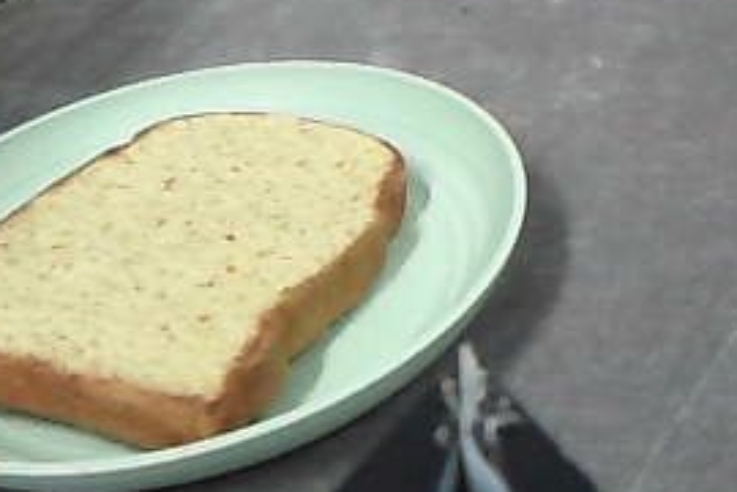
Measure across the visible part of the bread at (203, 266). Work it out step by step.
Physical size ~ 13.6 cm
Edge pixels: (1, 403), (386, 144)
Apparent size = sqrt((386 - 1)**2 + (403 - 144)**2) = 464 px
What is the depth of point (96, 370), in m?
0.303
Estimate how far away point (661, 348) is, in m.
0.324
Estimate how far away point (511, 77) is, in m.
0.462
